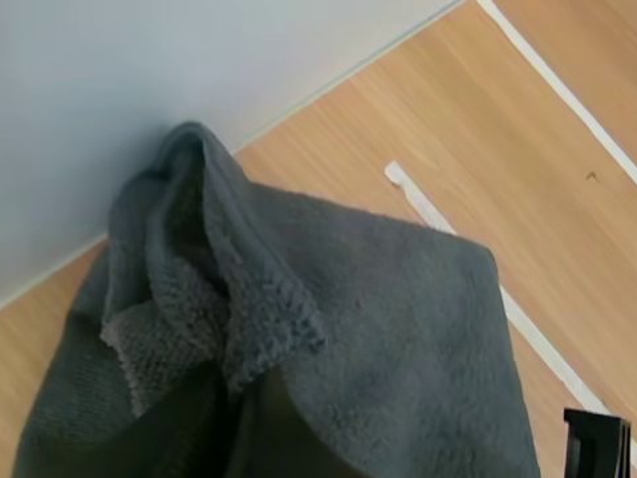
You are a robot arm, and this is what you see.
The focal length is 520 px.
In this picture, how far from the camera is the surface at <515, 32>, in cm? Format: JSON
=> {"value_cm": 38.4}
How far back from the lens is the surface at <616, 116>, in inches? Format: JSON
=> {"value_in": 15.6}
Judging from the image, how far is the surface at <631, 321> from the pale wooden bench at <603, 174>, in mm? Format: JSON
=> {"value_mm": 104}
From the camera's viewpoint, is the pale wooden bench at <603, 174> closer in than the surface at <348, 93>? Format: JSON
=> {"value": false}
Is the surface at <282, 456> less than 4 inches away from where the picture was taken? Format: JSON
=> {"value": true}
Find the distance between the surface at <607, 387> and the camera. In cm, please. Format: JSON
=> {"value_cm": 31.6}
